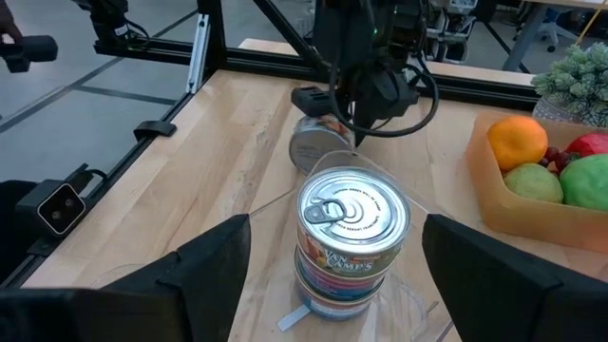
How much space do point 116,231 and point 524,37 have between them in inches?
103.98

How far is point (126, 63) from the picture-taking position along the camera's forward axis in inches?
98.07

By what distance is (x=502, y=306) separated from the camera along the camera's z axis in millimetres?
68

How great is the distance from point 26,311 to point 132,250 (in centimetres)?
33.1

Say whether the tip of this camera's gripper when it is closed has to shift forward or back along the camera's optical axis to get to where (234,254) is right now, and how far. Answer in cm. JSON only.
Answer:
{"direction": "back", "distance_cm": 2.1}

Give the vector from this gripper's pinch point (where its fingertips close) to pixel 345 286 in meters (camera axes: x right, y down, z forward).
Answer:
(0.018, 0.063, 0.113)

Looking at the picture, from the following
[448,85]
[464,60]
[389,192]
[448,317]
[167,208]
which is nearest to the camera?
[389,192]

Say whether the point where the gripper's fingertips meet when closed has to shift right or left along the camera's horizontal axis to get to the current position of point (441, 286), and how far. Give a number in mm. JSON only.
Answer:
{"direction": "right", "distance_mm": 31}

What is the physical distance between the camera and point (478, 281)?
76 mm

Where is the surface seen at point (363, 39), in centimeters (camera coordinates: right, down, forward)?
(5.7, -13.0, 29.9)

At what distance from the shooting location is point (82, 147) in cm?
169.9

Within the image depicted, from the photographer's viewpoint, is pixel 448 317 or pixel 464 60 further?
pixel 464 60

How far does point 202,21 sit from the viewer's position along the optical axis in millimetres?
576

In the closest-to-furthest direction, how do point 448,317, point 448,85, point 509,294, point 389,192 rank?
1. point 509,294
2. point 389,192
3. point 448,317
4. point 448,85

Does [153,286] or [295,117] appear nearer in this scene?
[153,286]

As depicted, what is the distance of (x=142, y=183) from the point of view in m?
0.395

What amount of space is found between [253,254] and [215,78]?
16.48 inches

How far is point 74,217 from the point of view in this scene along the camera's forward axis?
336 millimetres

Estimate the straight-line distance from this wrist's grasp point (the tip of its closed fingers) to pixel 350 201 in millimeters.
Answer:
116

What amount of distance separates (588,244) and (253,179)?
402 mm

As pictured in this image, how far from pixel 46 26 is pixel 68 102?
5.315 ft

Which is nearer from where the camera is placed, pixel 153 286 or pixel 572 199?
pixel 153 286

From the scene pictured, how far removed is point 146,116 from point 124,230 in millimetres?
1863

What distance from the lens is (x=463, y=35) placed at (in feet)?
6.367

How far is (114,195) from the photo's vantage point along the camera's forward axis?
1.244 ft

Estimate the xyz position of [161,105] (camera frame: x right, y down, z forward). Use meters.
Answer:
(-0.967, -0.453, 2.058)

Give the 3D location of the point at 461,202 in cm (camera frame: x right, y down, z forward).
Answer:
(20.5, 3.8, 40.3)
